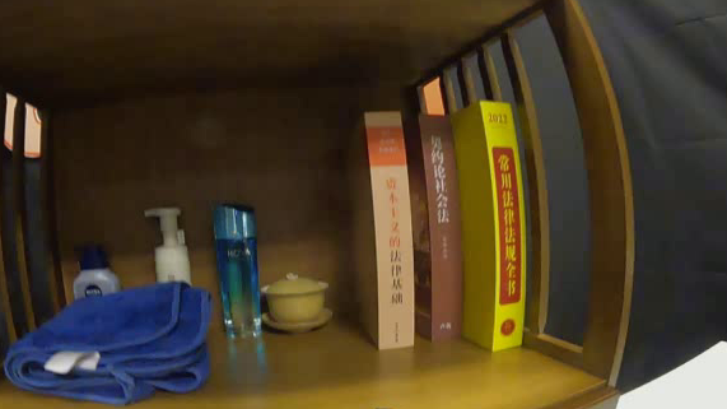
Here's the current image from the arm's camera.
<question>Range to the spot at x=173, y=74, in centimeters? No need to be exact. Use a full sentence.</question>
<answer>Measured from the camera, the spot at x=173, y=74 is 44 centimeters away.</answer>
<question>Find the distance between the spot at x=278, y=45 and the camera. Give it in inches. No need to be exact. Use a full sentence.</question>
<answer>The spot at x=278, y=45 appears at a camera distance of 16 inches.</answer>
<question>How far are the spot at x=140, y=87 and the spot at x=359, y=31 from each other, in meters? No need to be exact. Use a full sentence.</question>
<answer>As the crow flies, the spot at x=140, y=87 to the spot at x=359, y=31 is 0.28 meters.</answer>
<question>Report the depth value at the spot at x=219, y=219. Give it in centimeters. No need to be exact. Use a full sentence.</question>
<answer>The z-distance from the camera to the spot at x=219, y=219 is 47 centimeters.</answer>
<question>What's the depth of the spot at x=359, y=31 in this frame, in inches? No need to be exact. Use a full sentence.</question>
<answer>The spot at x=359, y=31 appears at a camera distance of 16 inches.</answer>
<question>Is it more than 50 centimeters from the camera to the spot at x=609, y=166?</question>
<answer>no</answer>
